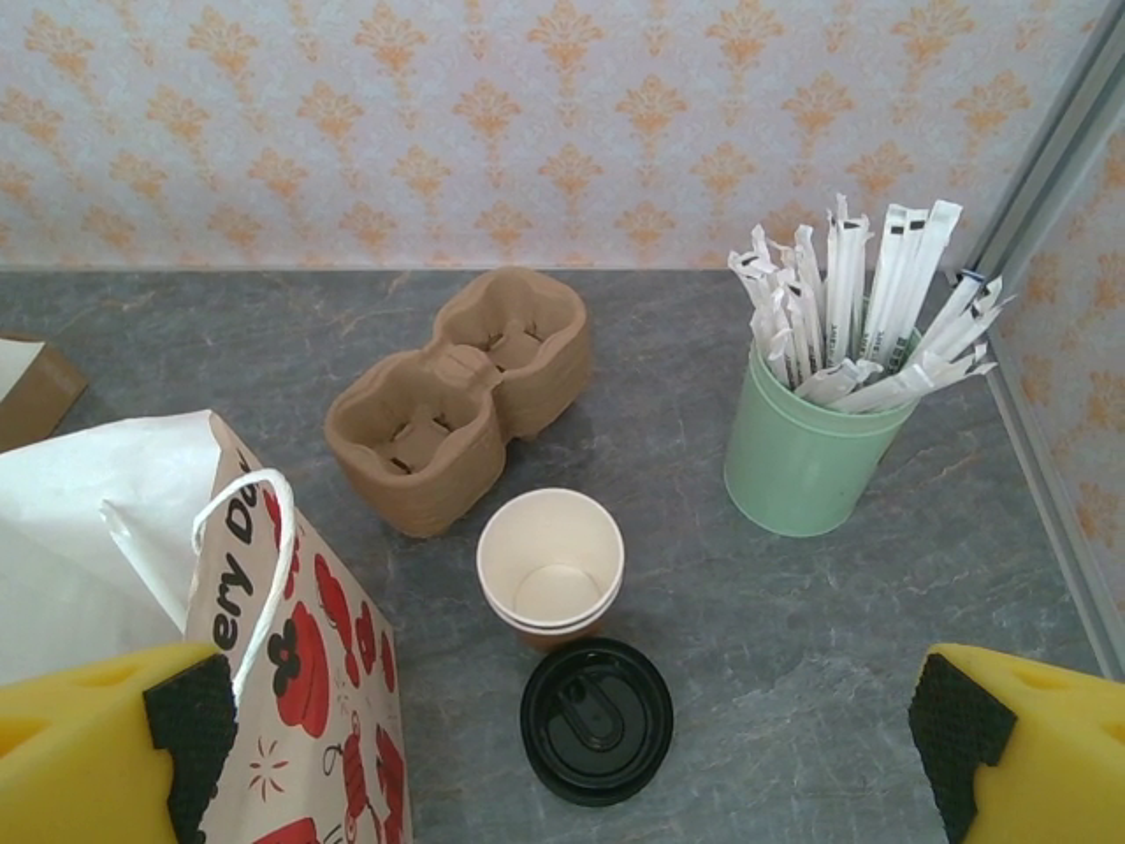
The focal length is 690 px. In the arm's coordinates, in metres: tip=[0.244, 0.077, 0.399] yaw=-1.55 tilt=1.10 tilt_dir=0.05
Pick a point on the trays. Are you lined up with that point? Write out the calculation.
Trays: at (457, 396)
Spot straight below the gripper: below the image
Gap right in the image ≈ -0.100 m
Gap up in the image ≈ 0.279 m
Image right, in the arm's axes = (cos(yaw), sin(yaw)) = (cos(-1.55), sin(-1.55)) = (0.021, -1.000)
Image up, in the arm's axes = (-sin(yaw), cos(yaw)) = (1.000, 0.021)
Move = gap right × image right + gap up × image up = -0.100 × (0.021, -1.000) + 0.279 × (1.000, 0.021) = (0.277, 0.106) m
New position = tip + move = (0.244, 0.077) + (0.277, 0.106) = (0.521, 0.183) m
Length of the move = √(0.277² + 0.106²) = 0.297 m
Lined up (within 0.02 m)? 0.297 ≥ 0.02, so no
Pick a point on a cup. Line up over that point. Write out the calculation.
Cup: at (549, 563)
Spot straight below the gripper: below the image
Gap right in the image ≈ -0.040 m
Gap up in the image ≈ 0.184 m
Image right, in the arm's axes = (cos(yaw), sin(yaw)) = (cos(-1.55), sin(-1.55)) = (0.021, -1.000)
Image up, in the arm's axes = (-sin(yaw), cos(yaw)) = (1.000, 0.021)
Move = gap right × image right + gap up × image up = -0.040 × (0.021, -1.000) + 0.184 × (1.000, 0.021) = (0.183, 0.044) m
New position = tip + move = (0.244, 0.077) + (0.183, 0.044) = (0.427, 0.121) m
Length of the move = √(0.183² + 0.044²) = 0.188 m
Lined up before moving (within 0.02 m)? 0.188 ≥ 0.02, so no
